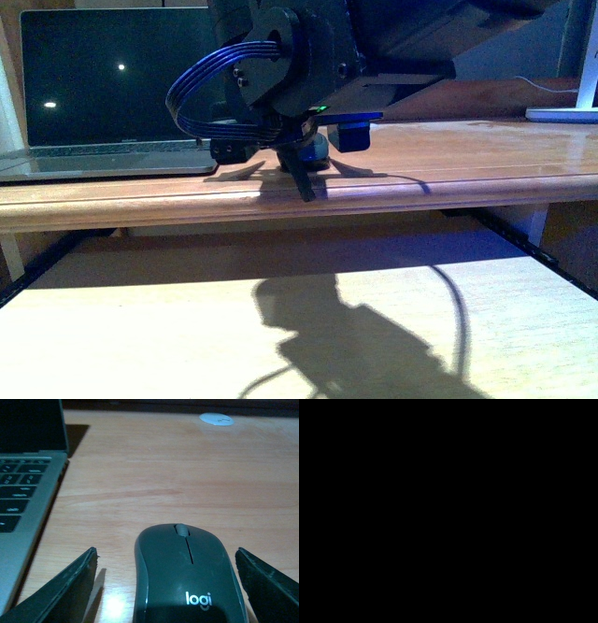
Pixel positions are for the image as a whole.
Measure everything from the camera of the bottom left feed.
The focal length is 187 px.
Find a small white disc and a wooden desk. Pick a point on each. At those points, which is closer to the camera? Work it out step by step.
Small white disc: at (215, 418), depth: about 37.9 cm
Wooden desk: at (154, 483), depth: about 20.7 cm
Compare the depths: 20.7 < 37.9
Closer to the camera: wooden desk
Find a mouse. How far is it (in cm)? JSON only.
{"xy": [186, 581], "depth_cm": 9.0}
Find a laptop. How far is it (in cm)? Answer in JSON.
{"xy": [23, 492], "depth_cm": 16.4}
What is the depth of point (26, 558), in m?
0.121
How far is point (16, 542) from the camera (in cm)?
12.7
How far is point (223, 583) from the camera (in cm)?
9.2
